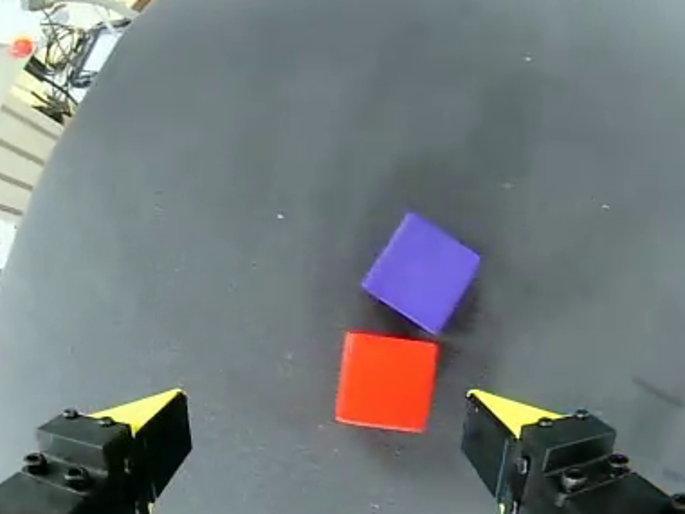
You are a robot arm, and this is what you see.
[request] narrower than 6 cm, the red cube? (Y/N)
[reply] Y.
[request] What distance separates the red cube from the camera? Roughly is fine.
[reply] 12 cm.
